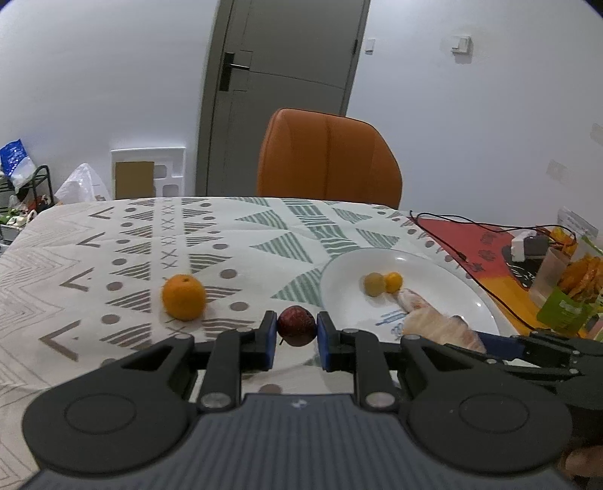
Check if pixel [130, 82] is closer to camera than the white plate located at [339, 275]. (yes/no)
no
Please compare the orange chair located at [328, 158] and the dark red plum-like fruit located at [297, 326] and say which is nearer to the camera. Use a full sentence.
Of the orange chair located at [328, 158] and the dark red plum-like fruit located at [297, 326], the shallower in depth is the dark red plum-like fruit.
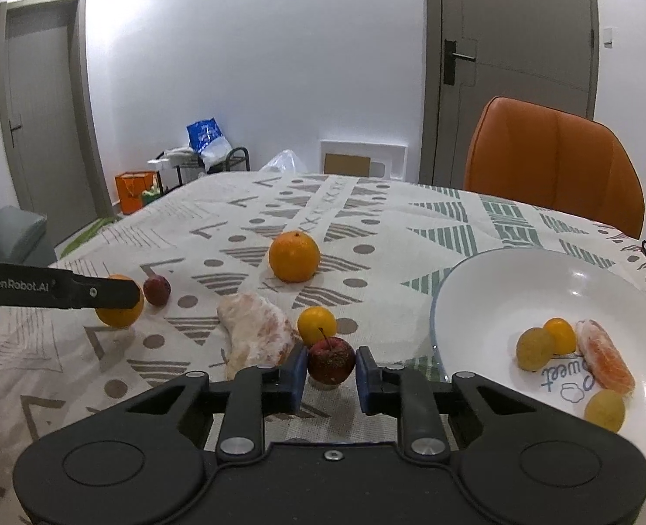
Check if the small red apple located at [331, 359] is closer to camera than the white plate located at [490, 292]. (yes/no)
yes
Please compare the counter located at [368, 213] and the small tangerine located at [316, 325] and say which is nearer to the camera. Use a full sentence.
Of the counter located at [368, 213] and the small tangerine located at [316, 325], the shallower in depth is the small tangerine.
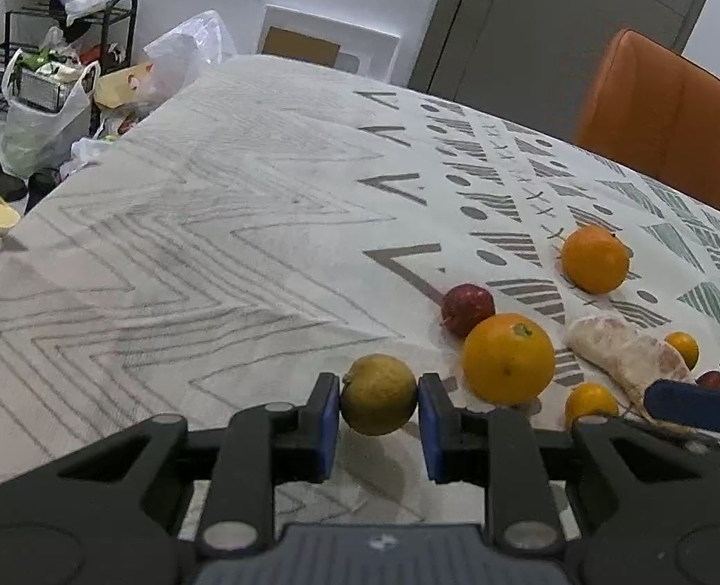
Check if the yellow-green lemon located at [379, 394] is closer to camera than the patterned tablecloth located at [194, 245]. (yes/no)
yes
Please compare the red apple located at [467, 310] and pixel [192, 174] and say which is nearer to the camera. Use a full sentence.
Of the red apple located at [467, 310] and pixel [192, 174], the shallower in depth is the red apple located at [467, 310].
